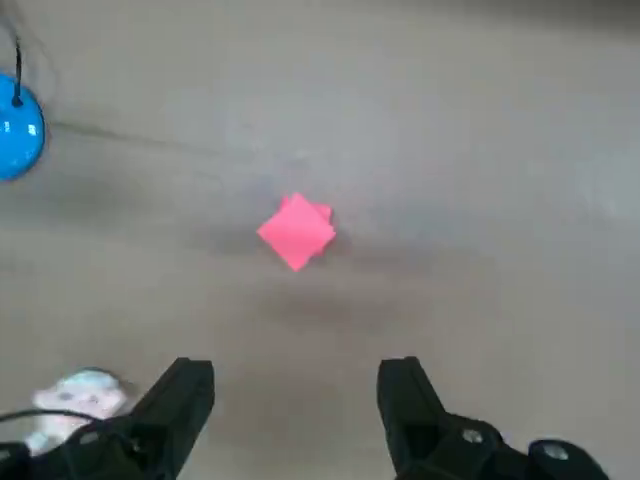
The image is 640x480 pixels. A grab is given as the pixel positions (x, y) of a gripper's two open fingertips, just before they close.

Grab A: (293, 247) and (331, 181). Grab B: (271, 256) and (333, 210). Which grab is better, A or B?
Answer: B

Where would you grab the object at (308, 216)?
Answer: [[272, 254], [324, 204]]

